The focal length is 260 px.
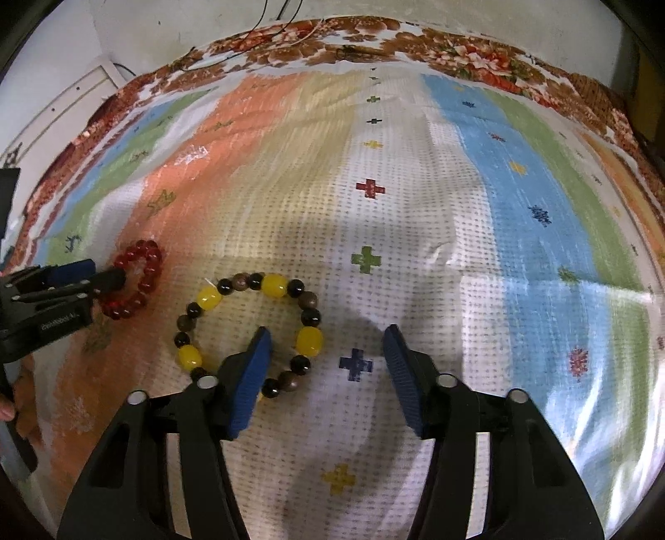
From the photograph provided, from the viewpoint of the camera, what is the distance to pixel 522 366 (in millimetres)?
100

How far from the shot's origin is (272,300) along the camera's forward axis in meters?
0.134

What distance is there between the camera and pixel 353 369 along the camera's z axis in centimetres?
11.1

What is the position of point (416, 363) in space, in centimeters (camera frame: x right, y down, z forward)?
(3.1, 3.4, 8.6)

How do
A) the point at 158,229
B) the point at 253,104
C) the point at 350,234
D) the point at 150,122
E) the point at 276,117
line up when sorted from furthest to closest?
the point at 150,122, the point at 253,104, the point at 276,117, the point at 158,229, the point at 350,234

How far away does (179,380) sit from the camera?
4.45 inches

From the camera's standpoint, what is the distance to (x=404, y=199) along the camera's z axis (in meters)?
0.160

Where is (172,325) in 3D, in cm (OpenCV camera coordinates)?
(-9.7, 3.2, 13.2)

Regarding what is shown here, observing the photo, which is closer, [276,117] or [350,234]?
[350,234]

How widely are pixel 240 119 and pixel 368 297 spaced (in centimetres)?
27.3

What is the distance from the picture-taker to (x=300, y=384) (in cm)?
11.0

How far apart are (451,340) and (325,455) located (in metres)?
0.080

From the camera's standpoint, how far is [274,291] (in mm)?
131

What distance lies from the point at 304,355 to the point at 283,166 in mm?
151

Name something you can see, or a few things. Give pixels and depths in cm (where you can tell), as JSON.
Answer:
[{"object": "striped cloth", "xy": [416, 233], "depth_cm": 14.5}, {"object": "yellow bracelet", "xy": [249, 332]}]

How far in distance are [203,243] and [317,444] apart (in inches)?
5.58

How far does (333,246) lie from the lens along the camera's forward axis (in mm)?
146
